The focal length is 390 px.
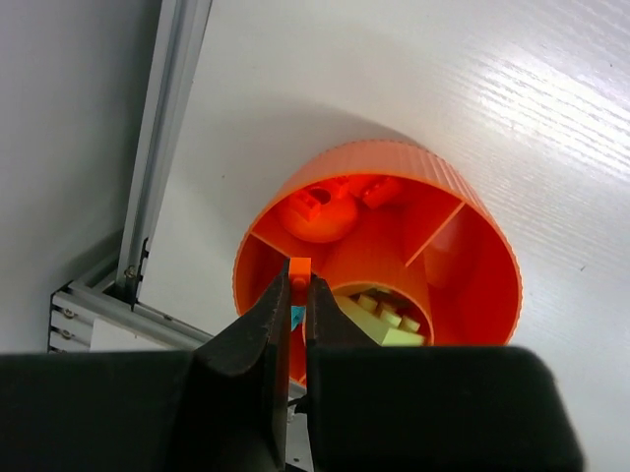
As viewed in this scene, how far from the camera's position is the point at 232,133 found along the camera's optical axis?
27.0 centimetres

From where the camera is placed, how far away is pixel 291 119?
25.8 centimetres

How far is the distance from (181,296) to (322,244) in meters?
0.190

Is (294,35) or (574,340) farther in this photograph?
(574,340)

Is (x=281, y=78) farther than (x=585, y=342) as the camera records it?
No

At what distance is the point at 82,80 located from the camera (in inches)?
11.42

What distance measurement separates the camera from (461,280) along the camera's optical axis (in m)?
0.257

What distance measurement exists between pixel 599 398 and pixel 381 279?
0.918 ft

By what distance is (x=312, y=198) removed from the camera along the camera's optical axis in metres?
0.202

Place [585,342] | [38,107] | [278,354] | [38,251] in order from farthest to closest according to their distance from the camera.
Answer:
[38,251] > [585,342] > [38,107] > [278,354]

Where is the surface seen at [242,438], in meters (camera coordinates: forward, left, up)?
(0.059, 0.012, -0.031)

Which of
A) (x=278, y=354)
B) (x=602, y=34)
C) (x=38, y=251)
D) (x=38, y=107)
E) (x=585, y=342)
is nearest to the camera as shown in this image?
(x=278, y=354)

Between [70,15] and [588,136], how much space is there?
0.342 metres

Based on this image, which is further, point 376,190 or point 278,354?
point 376,190

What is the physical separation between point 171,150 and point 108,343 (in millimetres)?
210

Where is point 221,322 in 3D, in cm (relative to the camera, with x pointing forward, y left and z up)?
(35.1, 8.8, -7.8)

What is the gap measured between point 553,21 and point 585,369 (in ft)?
0.850

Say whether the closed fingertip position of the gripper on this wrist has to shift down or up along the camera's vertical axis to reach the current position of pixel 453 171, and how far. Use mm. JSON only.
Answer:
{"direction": "up", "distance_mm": 53}

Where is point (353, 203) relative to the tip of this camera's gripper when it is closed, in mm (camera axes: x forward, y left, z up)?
(73, -27, 38)

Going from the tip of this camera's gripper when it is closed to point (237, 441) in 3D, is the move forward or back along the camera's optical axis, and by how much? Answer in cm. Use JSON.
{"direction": "back", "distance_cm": 9.2}

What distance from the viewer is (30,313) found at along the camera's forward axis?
36.3cm

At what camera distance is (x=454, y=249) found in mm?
260

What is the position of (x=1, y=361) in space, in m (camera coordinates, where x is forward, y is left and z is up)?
(0.033, 0.028, -0.011)

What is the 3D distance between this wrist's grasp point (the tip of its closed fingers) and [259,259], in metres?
0.081

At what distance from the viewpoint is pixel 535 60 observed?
22.0 cm

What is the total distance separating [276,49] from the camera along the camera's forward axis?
24.1 centimetres

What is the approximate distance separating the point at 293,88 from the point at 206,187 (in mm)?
101
